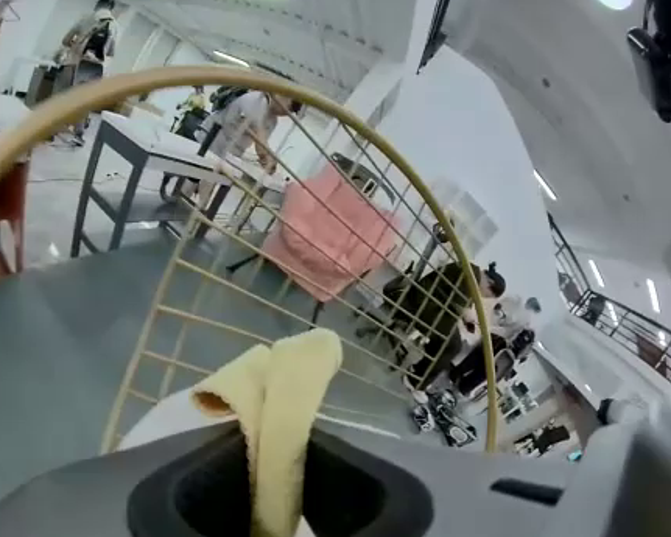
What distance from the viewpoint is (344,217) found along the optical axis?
1657mm

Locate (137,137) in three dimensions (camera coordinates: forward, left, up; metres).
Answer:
(0.626, 0.681, 0.524)

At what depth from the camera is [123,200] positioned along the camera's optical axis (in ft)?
2.208

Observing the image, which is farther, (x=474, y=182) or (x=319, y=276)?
(x=474, y=182)

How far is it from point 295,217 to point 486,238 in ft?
10.109

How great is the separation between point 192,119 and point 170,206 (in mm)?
3473

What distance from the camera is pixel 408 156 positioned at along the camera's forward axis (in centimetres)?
328.2

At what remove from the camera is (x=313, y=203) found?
4.907 ft

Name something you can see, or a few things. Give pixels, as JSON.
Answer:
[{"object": "cloth", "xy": [279, 410]}]

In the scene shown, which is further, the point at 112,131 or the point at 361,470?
the point at 112,131

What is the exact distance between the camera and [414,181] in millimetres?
305

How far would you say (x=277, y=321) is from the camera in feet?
4.004

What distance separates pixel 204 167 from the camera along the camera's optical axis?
3.180 ft

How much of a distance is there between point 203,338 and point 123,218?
1.971 feet

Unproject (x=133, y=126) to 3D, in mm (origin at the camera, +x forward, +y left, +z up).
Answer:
(721, 824, 675)

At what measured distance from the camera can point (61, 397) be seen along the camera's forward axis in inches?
9.78

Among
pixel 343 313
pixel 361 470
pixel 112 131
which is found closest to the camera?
pixel 361 470

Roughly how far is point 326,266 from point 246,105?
59.44 inches
